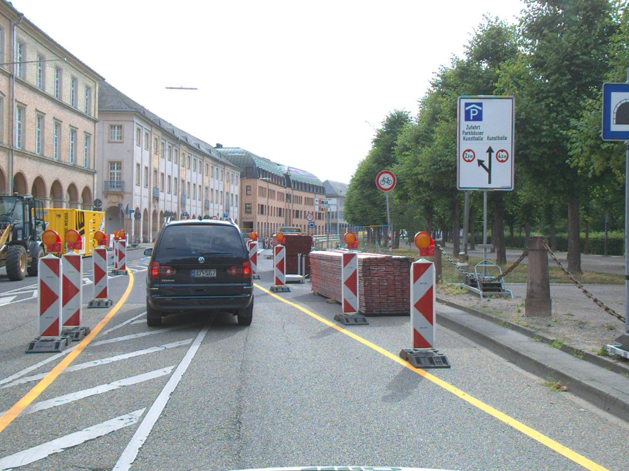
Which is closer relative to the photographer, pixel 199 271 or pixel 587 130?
pixel 199 271

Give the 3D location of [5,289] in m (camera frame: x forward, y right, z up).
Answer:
(17.15, -8.33, -1.39)

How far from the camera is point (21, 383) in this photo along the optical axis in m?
6.48

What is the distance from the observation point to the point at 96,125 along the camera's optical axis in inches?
2094

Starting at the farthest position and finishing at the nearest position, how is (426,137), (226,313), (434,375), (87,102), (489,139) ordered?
(87,102) > (426,137) > (489,139) > (226,313) > (434,375)

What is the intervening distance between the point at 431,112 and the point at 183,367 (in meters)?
28.7

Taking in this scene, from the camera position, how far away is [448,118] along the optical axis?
2850cm

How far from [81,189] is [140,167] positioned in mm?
18872

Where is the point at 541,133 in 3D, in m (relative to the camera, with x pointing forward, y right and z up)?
(20.25, 7.25, 3.11)

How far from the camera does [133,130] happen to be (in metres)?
65.8

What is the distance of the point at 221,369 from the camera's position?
7285 mm

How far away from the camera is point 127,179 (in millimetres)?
65750

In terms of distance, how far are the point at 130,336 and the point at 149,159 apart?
2567 inches

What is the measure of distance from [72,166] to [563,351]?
151 ft

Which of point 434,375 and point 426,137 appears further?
point 426,137

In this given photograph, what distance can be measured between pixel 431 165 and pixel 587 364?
71.0 feet

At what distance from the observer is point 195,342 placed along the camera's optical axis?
905 centimetres

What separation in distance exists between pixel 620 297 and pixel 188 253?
9441mm

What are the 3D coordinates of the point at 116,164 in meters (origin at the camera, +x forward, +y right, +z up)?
(65.80, -20.49, 7.00)

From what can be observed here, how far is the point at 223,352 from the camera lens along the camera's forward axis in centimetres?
826

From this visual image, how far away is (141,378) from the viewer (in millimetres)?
6748

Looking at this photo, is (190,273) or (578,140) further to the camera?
(578,140)

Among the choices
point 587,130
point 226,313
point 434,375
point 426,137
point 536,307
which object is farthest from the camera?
point 426,137
